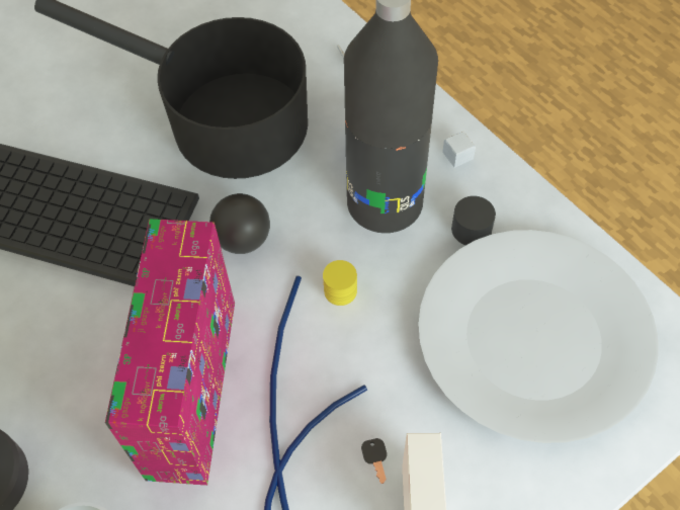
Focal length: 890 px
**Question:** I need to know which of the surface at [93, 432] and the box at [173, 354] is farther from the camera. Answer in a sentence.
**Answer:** I'd go with the surface at [93, 432].

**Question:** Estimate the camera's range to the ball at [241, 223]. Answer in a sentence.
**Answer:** That's 37.2 inches.

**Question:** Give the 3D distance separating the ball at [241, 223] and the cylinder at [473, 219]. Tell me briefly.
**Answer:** Close to 9.9 inches.

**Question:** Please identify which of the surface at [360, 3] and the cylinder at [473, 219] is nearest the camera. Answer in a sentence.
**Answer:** That would be the cylinder at [473, 219].

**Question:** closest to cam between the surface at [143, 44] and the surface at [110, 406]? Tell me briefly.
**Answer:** The surface at [110, 406].

